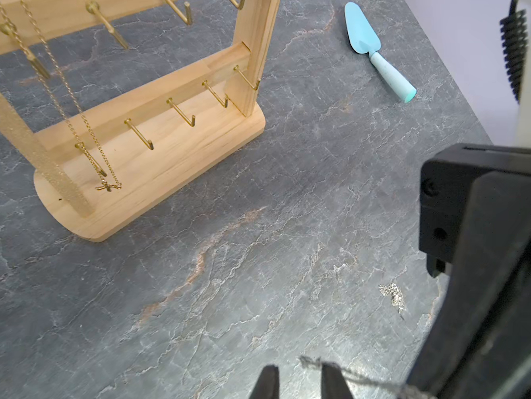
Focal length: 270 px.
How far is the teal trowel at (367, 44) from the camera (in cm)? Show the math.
Real size ≈ 19.3 cm
Opposite edges: (344, 11), (407, 102)
Size in pixels = sqrt((407 - 344)^2 + (102 - 11)^2) = 111 px
Distance from the camera = focal length * real size / size in pixels = 270 * 19.3 / 111 = 46.9 cm
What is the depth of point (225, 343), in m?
0.274
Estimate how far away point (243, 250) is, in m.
0.310
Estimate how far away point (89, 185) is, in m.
0.264
